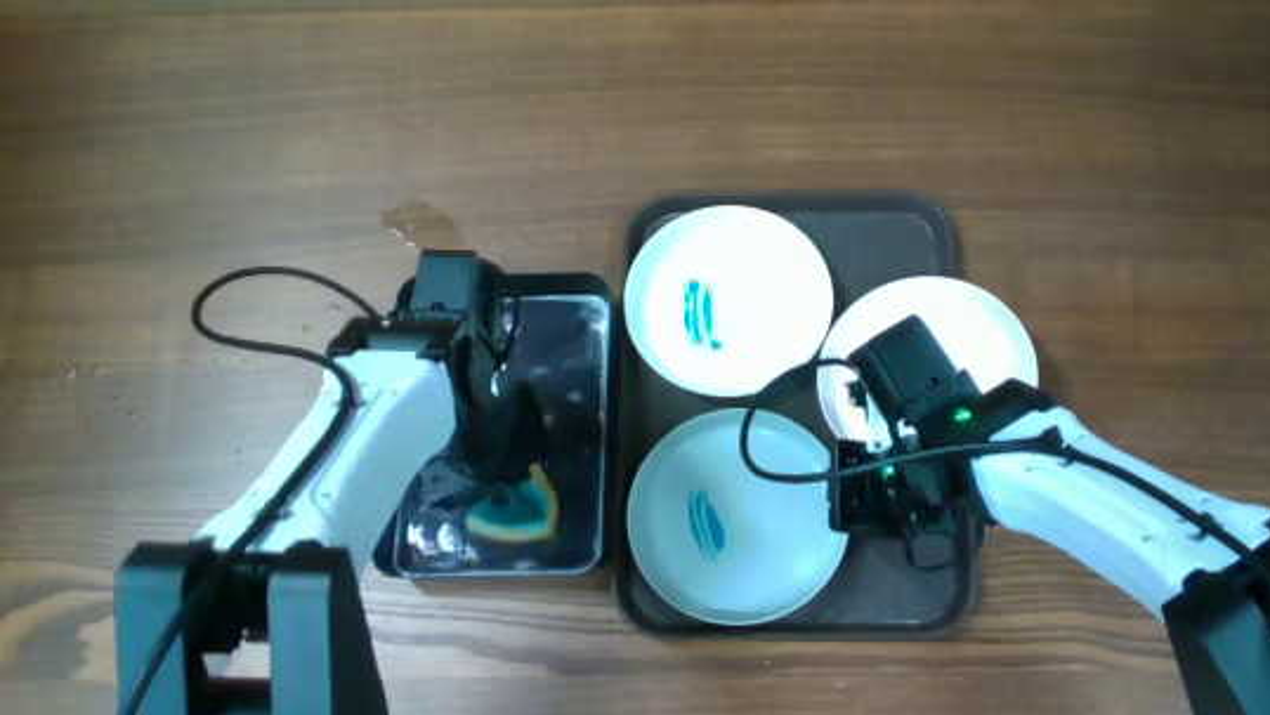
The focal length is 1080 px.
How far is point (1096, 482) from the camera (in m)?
0.55
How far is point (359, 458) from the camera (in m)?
0.52
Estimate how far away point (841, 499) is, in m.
0.79
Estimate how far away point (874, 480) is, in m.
0.79
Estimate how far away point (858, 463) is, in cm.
80.4
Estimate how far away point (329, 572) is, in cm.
44.0
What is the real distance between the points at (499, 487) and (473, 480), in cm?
2.3
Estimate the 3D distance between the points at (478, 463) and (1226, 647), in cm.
50.3
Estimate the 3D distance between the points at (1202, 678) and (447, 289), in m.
0.50
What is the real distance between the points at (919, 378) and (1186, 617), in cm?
28.7
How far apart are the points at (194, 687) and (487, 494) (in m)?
0.34
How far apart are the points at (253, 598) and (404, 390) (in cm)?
14.6
